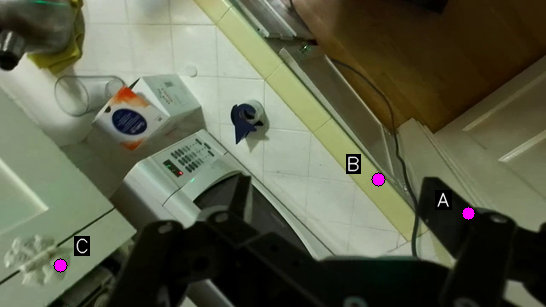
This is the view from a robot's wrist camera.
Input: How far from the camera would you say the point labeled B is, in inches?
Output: 27.3 inches
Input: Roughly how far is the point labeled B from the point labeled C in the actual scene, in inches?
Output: 23.0 inches
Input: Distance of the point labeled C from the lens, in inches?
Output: 14.1 inches
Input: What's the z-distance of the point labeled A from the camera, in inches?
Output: 4.9 inches
